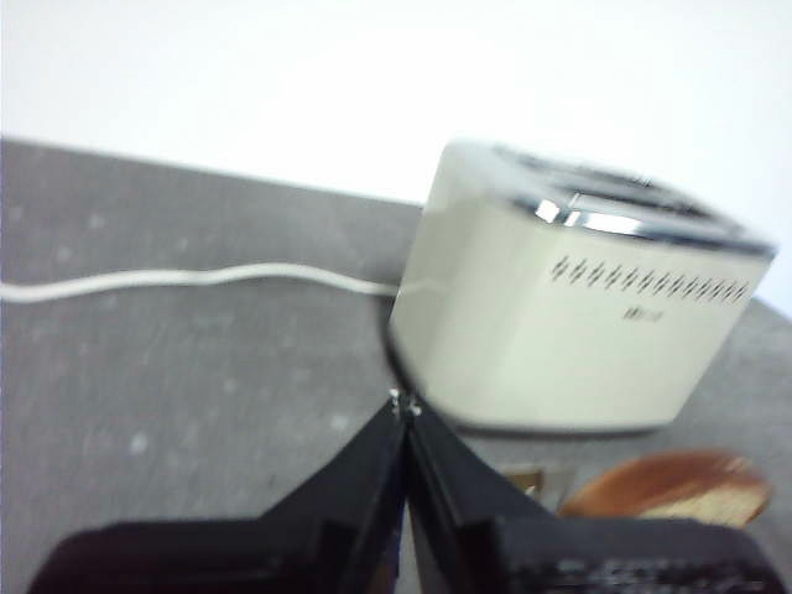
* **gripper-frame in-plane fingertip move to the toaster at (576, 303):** right: 10.9 centimetres, then down: 5.7 centimetres
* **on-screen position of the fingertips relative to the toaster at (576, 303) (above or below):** below
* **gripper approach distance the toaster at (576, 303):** 21.9 centimetres
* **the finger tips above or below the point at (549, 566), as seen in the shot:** above
